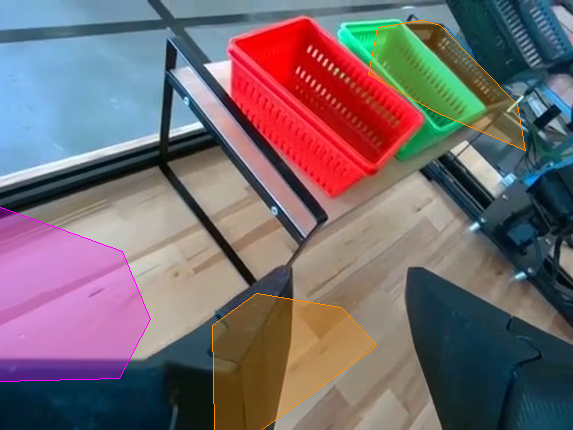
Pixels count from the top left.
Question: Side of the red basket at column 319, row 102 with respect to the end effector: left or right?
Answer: Confirmed: left.

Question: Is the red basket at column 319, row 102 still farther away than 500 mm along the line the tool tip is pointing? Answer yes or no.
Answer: no

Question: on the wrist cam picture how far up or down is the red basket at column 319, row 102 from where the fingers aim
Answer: Just 34 mm up.

